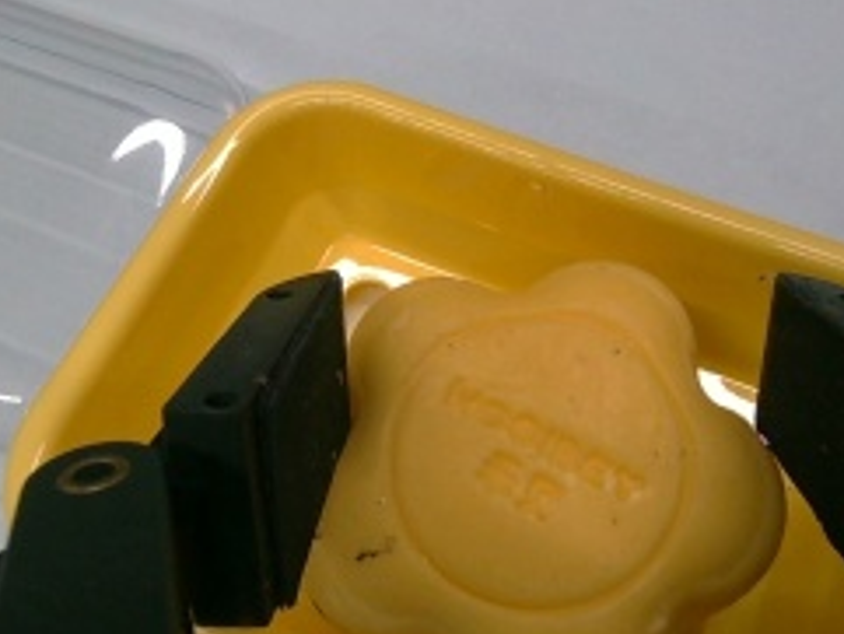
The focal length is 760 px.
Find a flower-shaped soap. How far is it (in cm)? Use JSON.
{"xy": [555, 520], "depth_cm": 9.1}
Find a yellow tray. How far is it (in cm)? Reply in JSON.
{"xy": [348, 180], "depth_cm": 14.3}
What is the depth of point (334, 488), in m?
0.10
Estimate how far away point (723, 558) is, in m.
0.09
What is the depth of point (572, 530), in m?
0.09
